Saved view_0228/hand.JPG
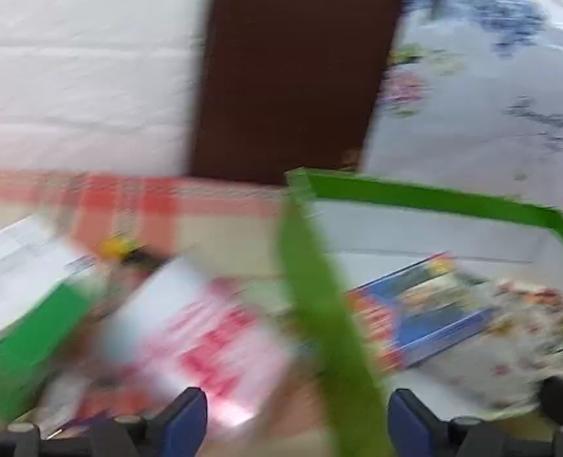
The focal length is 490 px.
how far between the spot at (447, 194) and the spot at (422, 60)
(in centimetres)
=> My estimate is 14.2 centimeters.
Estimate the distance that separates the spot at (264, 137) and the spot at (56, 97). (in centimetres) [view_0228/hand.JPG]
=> About 19.9 centimeters apart.
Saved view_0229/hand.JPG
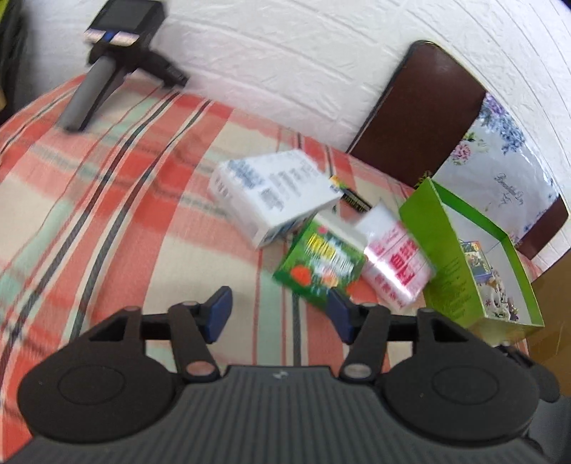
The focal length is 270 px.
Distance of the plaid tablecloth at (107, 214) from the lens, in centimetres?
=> Its depth is about 18.1 centimeters.
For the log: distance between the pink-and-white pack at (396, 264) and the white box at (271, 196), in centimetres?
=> roughly 13.1 centimeters
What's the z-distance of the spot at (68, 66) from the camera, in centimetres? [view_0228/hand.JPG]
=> Roughly 38.6 centimeters from the viewpoint.
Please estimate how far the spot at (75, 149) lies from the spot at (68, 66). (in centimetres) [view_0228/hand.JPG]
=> About 8.1 centimeters apart.
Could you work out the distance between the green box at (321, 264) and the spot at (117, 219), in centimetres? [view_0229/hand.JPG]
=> They're about 15.9 centimeters apart.
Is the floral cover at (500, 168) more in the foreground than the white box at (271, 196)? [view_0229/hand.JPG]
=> No.
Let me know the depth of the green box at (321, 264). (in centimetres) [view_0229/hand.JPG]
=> The camera is 20.3 centimeters from the green box at (321, 264).
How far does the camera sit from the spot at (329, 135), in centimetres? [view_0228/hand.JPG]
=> Estimated at 46.2 centimeters.
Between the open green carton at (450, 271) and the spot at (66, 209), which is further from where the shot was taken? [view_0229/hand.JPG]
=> It would be the open green carton at (450, 271).
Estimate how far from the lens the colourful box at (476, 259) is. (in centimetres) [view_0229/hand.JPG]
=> I'd say 27.6 centimeters.
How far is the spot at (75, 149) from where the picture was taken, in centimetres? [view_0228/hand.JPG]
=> 42.8 centimeters from the camera.
